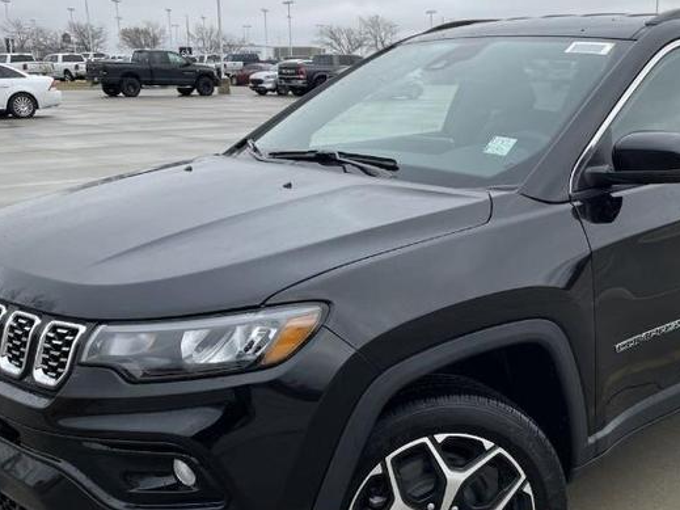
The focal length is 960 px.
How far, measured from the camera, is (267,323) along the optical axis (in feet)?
7.50

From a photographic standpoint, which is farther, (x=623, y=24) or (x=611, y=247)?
(x=623, y=24)

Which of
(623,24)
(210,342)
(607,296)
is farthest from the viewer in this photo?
(623,24)

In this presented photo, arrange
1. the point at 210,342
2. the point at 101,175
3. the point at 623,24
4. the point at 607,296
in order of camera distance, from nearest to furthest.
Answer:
the point at 210,342
the point at 607,296
the point at 623,24
the point at 101,175

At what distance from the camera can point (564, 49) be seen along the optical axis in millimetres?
3403

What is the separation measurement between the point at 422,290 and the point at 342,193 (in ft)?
1.87

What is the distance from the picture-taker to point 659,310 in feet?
10.0

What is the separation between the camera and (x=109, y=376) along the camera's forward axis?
2.26 meters

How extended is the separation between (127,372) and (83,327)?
16cm

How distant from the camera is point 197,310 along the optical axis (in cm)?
229

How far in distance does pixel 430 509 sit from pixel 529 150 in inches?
45.8

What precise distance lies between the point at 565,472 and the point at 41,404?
5.17ft

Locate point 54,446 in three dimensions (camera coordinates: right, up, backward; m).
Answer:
(-0.67, -0.45, -2.33)

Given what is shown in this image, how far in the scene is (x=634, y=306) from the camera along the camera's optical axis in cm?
297

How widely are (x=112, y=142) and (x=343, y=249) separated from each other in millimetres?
17283

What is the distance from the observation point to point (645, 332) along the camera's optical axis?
302 cm

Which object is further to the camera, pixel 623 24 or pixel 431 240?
pixel 623 24

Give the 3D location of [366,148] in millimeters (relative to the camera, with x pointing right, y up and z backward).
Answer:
(98, 387, -3518)

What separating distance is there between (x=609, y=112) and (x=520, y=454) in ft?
3.78

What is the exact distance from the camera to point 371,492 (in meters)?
2.54

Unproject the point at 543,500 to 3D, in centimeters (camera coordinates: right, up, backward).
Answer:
(59, -71, -272)

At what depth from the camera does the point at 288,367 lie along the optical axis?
7.46 ft
